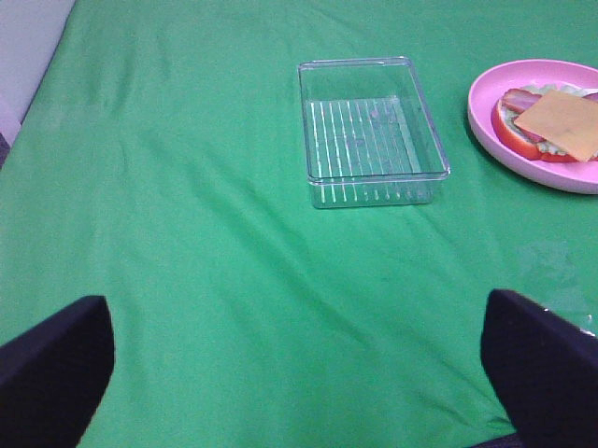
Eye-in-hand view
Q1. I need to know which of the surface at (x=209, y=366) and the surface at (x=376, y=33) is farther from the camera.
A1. The surface at (x=376, y=33) is more distant.

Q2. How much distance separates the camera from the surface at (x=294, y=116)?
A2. 55.4 cm from the camera.

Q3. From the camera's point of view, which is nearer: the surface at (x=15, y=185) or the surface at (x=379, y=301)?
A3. I'd say the surface at (x=379, y=301).

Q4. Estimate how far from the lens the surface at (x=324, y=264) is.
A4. I'd estimate 42.0 cm.

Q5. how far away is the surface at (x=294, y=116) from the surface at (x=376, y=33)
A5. About 21.7 cm, straight-line.

